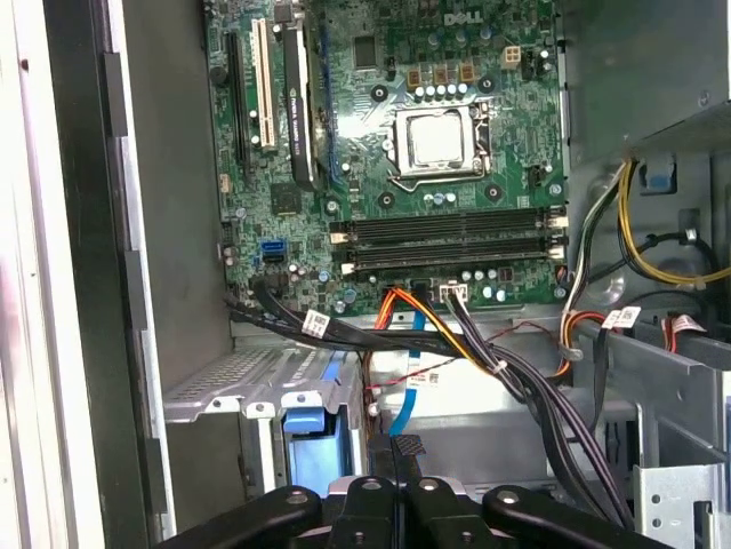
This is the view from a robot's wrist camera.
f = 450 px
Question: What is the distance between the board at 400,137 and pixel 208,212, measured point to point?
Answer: 142 mm

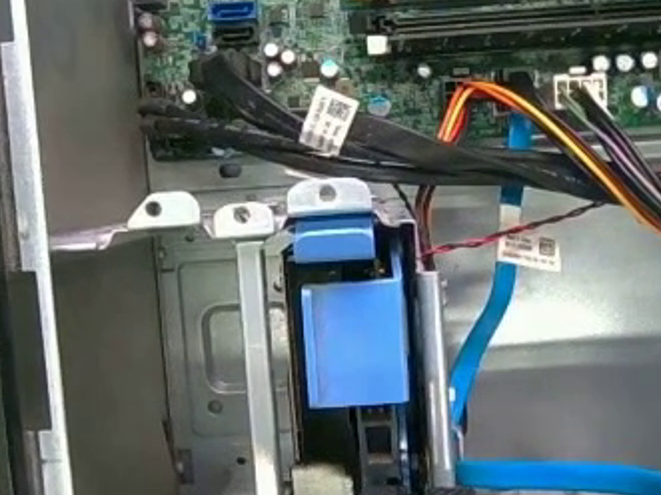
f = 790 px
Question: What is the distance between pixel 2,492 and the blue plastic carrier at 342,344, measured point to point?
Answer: 72 mm

